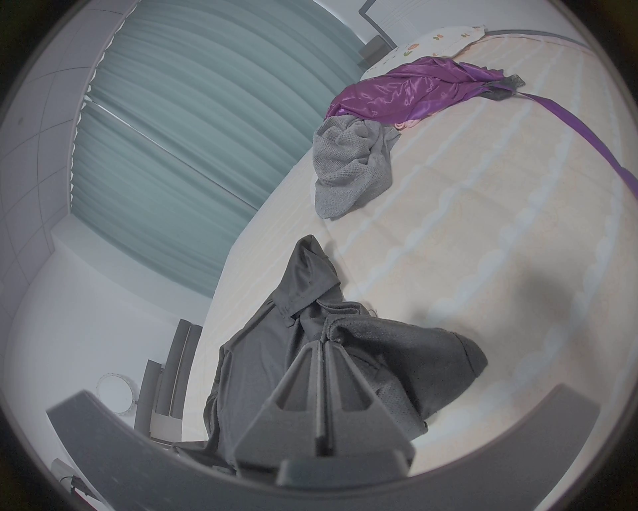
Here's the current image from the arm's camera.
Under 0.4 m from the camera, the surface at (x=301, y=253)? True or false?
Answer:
true
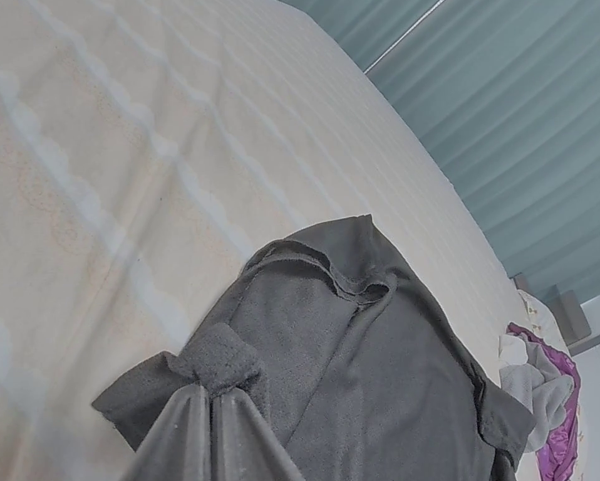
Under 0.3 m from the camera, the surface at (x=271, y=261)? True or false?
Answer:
true
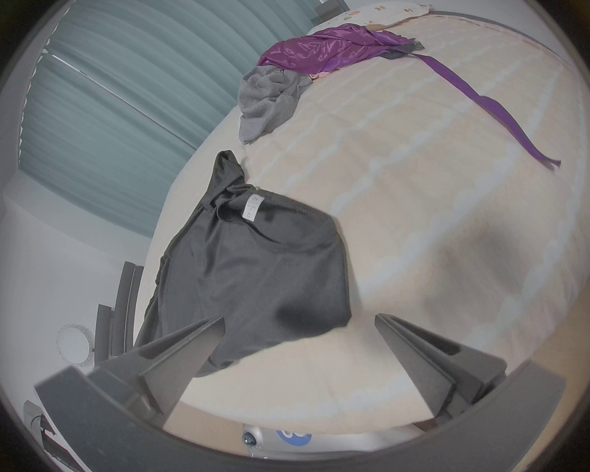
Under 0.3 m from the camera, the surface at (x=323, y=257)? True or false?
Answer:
true
